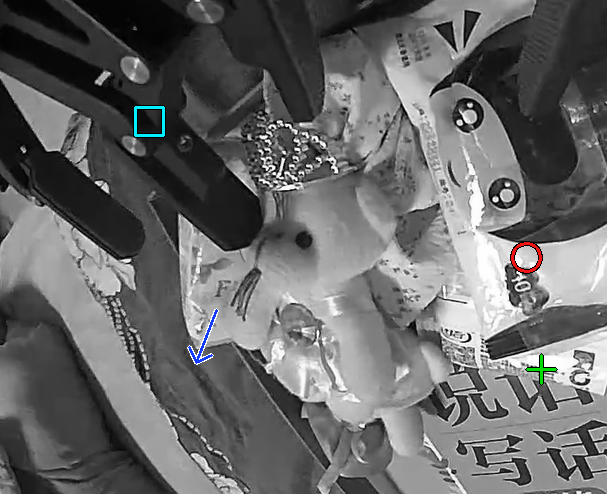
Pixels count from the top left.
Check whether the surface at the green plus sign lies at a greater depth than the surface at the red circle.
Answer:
yep
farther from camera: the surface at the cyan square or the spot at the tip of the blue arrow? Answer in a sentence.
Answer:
The spot at the tip of the blue arrow sits farther back.
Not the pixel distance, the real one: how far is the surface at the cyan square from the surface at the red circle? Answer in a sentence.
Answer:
The distance is about 106 mm.
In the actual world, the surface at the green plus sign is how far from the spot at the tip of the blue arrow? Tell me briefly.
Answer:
Straight line: 248 mm.
